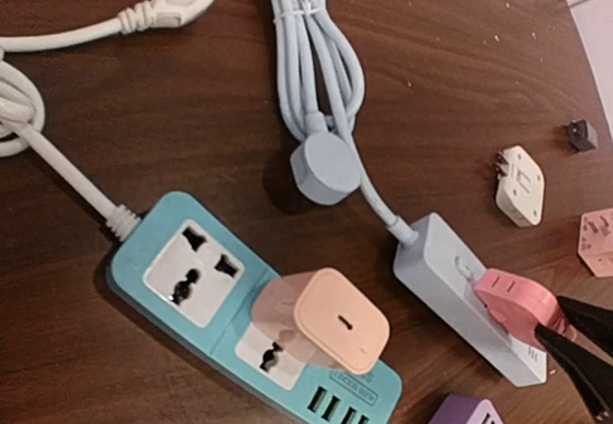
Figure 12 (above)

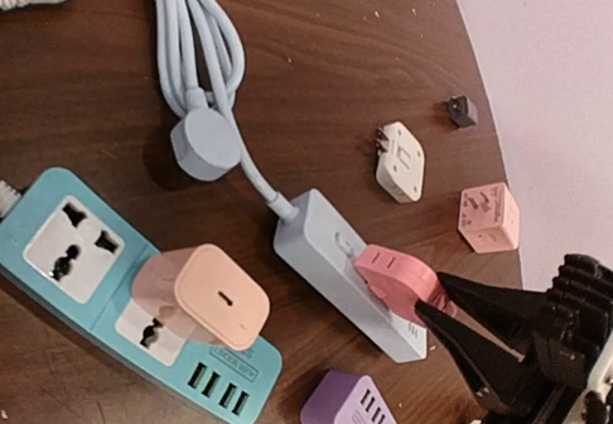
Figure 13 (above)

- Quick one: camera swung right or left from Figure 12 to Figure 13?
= right
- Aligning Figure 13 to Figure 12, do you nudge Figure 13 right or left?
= right
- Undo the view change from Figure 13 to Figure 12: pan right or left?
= right
